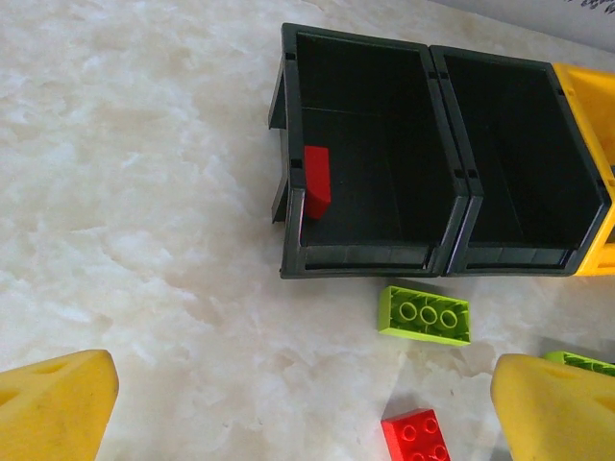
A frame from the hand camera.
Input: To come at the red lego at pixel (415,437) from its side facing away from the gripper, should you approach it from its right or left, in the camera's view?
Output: right
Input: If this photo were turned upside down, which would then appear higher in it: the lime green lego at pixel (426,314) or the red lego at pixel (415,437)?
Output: the red lego
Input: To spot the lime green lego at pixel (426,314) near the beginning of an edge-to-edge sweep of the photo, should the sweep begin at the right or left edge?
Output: right
